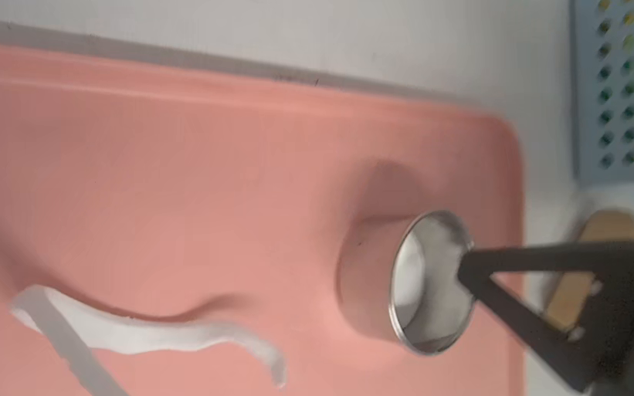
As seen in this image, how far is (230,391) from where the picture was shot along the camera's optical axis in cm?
24.7

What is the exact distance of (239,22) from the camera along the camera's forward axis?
0.265m

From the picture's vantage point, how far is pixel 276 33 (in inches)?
11.08

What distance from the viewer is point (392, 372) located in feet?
1.066

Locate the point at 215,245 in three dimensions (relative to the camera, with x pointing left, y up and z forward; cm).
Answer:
(4.9, -2.2, 24.6)

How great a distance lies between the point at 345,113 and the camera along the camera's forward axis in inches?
12.16

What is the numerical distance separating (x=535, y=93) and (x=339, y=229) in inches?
8.77

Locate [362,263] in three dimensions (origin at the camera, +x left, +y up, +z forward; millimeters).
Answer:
(-23, -35, 291)

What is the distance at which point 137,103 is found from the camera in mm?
223

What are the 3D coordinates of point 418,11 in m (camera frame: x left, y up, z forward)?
(-0.059, 0.107, 0.358)

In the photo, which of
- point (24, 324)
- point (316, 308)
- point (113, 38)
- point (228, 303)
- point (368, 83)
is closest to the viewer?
point (24, 324)

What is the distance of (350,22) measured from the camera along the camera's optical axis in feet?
1.044

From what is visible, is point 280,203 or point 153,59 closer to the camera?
point 153,59

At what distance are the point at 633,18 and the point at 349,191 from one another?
258 mm

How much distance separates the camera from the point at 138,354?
215mm

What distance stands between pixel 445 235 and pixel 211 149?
141mm

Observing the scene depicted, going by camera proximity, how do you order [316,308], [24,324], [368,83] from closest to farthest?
[24,324] → [316,308] → [368,83]

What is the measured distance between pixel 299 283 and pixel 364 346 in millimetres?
61

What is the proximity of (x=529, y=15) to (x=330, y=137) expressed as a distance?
0.731 ft

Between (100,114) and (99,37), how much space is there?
31mm

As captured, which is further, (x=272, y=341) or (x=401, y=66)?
(x=401, y=66)

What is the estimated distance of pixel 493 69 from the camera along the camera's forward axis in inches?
16.13

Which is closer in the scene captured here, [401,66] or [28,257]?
[28,257]
